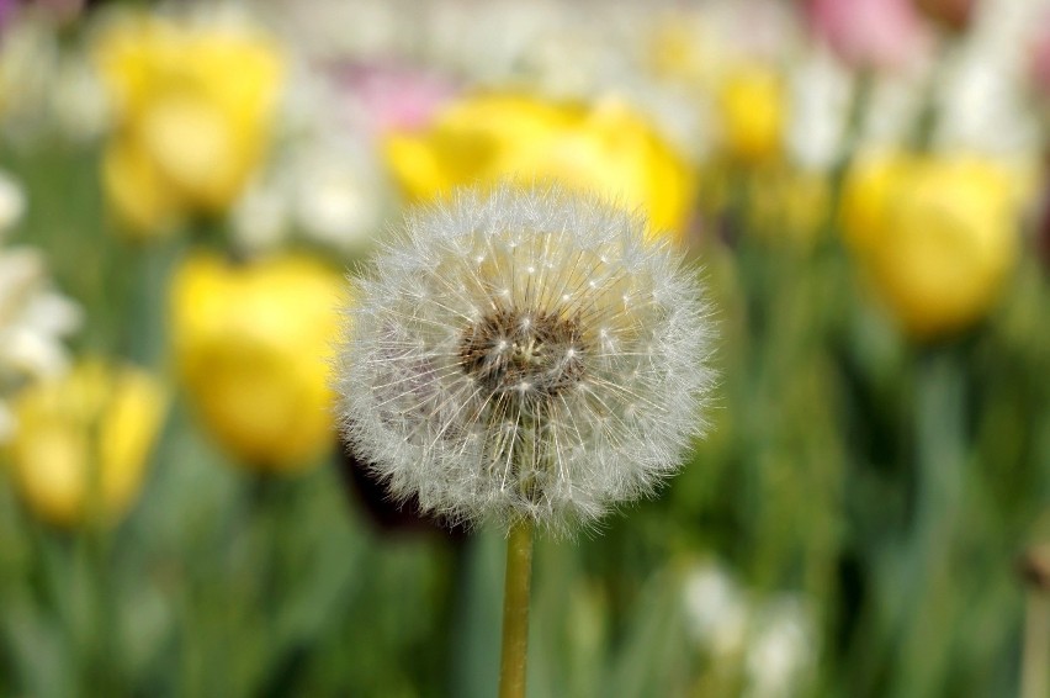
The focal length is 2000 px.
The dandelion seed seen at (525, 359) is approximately 2 in in width.
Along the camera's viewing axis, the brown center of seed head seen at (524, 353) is 10 in out.
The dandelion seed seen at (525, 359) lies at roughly 10 in from the camera.
